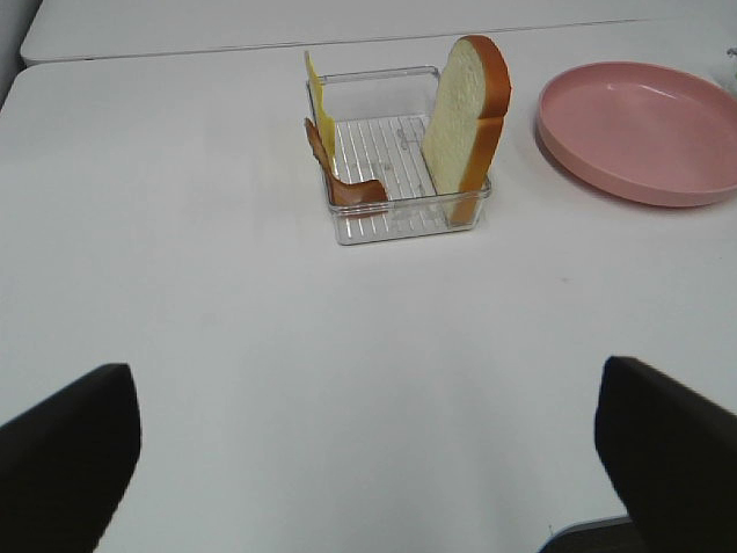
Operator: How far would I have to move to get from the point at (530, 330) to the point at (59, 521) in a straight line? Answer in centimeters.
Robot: around 37.6 centimeters
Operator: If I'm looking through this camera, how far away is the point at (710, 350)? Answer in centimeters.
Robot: around 42.0 centimeters
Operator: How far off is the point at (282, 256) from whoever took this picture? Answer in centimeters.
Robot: around 47.1 centimeters
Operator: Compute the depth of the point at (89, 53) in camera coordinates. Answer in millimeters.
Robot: around 657 millimeters
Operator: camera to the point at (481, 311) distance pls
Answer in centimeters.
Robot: around 43.9 centimeters
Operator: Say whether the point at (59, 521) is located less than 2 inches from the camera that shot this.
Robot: no
